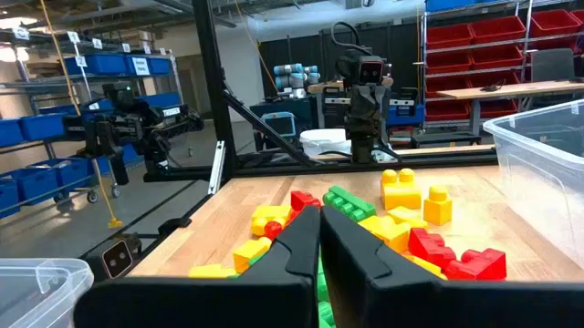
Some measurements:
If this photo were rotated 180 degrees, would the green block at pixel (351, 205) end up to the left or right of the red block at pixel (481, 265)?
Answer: Right.
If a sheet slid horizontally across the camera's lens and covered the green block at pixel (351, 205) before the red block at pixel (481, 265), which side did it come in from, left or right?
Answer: Left.
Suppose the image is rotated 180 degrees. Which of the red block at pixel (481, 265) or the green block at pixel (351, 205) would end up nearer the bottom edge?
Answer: The green block.
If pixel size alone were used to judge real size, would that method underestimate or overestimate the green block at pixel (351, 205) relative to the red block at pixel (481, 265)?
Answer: Underestimate.
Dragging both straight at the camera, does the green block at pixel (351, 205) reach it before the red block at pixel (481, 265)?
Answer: No.
